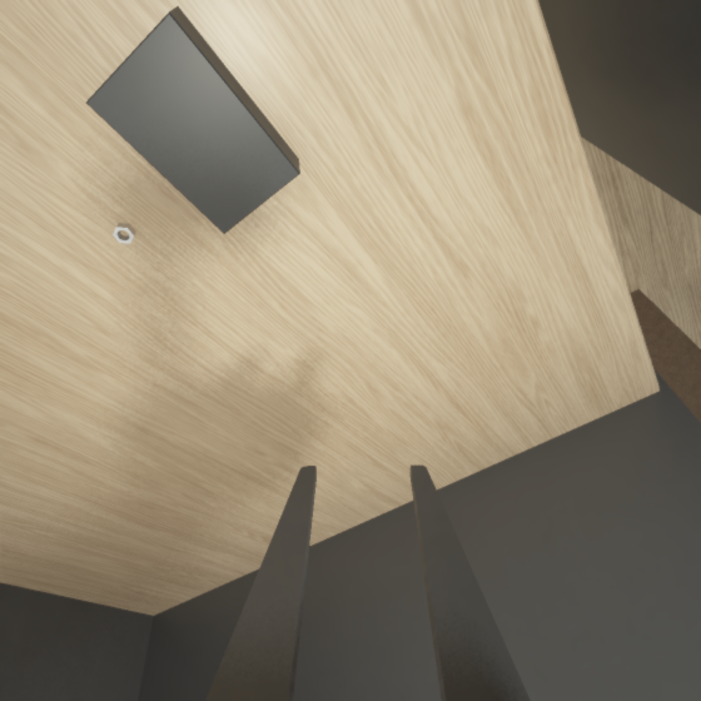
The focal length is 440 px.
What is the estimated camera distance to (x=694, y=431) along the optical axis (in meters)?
0.50

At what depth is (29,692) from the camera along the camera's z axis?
655 millimetres

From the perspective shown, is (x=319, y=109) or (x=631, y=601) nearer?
(x=319, y=109)

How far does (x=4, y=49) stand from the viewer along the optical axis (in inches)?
9.82

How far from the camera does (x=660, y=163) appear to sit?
69.5cm

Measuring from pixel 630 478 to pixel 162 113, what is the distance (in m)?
0.58

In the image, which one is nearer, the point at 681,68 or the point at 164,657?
the point at 681,68

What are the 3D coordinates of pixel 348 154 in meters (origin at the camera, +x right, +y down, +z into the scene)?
(-0.001, -0.138, 0.311)

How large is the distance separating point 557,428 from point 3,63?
0.63 meters

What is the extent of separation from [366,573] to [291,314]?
0.44 meters

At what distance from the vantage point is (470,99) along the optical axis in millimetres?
296

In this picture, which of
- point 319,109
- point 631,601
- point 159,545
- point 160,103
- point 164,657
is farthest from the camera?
point 164,657

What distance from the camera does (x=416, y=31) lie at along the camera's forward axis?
26.7 centimetres

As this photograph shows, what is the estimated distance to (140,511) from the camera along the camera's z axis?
0.60 m

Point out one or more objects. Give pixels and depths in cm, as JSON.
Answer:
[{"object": "box", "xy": [195, 123], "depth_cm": 26.1}, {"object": "nut", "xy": [120, 235], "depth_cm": 32.9}]

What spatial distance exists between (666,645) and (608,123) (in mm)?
789

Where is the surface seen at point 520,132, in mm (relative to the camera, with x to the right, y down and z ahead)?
(121, -156, 314)

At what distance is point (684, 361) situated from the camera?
136.4 centimetres
